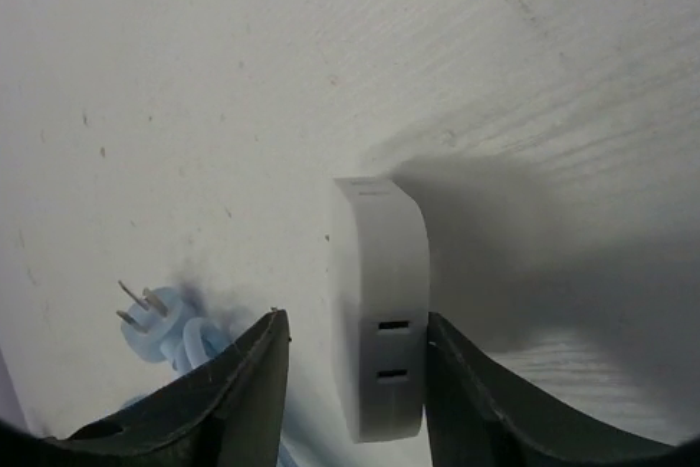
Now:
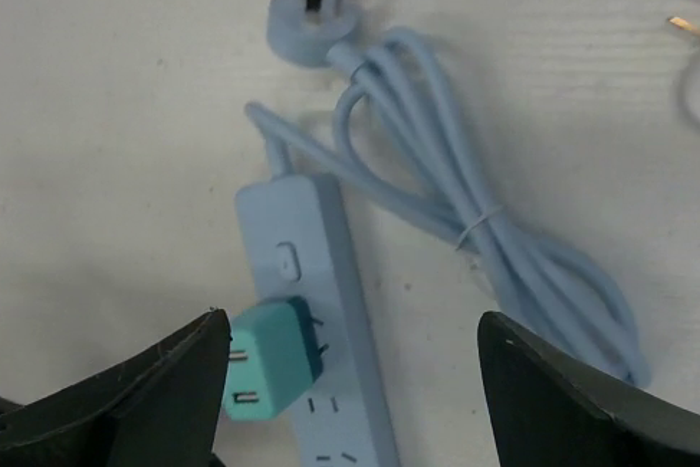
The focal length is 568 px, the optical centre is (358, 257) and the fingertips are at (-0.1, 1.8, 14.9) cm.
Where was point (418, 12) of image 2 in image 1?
[224, 287]
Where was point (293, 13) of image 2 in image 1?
[132, 325]
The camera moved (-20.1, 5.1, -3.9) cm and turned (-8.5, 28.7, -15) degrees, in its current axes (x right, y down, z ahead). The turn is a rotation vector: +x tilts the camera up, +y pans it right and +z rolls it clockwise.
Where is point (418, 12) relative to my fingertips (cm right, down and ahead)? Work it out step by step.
Match in image 1: (224, 287)
Lens distortion: small
Corrected for the turn = (224, 287) rotated by (8.5, -28.7, 15) degrees = (-144, 104)
Parallax in x = -144 − 418 = -562 px
Pixels from centre = -144 − 358 = -502 px
Depth = (focal length × move right − pixels from centre × move ahead) ÷ parallax = (568 × (-20.1) − (-502) × (-3.9)) ÷ (-562) = (-11416.8 − 1957.8) ÷ (-562) = -13374.6 ÷ (-562) = 23.8 cm
Right of the camera ≈ 2.6 cm
Down from the camera ≈ -10.4 cm
Offset = (right, down, depth) − fingertips = (2.6, -10.4, 23.8) − (-0.1, 1.8, 14.9) = (2.7, -12.2, 8.9) cm
Is that point where the fingertips would close? no
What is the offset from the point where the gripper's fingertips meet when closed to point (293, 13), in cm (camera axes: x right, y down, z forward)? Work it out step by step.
Match in image 1: (132, 325)
Lens distortion: small
Corrected for the turn = (132, 325) rotated by (8.5, -28.7, 15) degrees = (-329, 112)
Parallax in x = -329 − 293 = -622 px
Pixels from centre = -329 − 358 = -687 px
Depth = (focal length × move right − pixels from centre × move ahead) ÷ parallax = (568 × (-20.1) − (-687) × (-3.9)) ÷ (-622) = (-11416.8 − 2679.3) ÷ (-622) = -14096.1 ÷ (-622) = 22.7 cm
Right of the camera = (x − centre x) × depth ÷ focal length = (293 − 358) × 22.7 ÷ 568 = -2.6 cm
Down from the camera = (y − centre y) × depth ÷ focal length = (13 − 257) × 22.7 ÷ 568 = -9.8 cm
Offset = (right, down, depth) − fingertips = (-2.6, -9.8, 22.7) − (-0.1, 1.8, 14.9) = (-2.5, -11.6, 7.8) cm
Is that point where the fingertips would close? no
